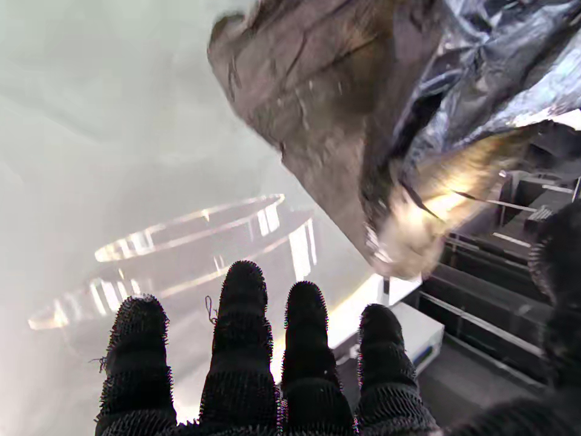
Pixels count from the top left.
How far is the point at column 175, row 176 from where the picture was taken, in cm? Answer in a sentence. The distance from the camera to the point at column 175, row 176 is 57.9 centimeters.
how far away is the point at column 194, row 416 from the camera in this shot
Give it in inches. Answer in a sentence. The point at column 194, row 416 sits 25.9 inches from the camera.
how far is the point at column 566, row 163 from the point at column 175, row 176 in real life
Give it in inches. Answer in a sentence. The distance of the point at column 175, row 176 from the point at column 566, row 163 is about 21.0 inches.
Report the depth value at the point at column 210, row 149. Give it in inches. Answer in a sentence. The distance from the camera to the point at column 210, row 149 is 24.2 inches.
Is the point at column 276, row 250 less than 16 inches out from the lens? Nope.
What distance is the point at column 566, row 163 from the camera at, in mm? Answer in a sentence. The depth of the point at column 566, row 163 is 266 millimeters.
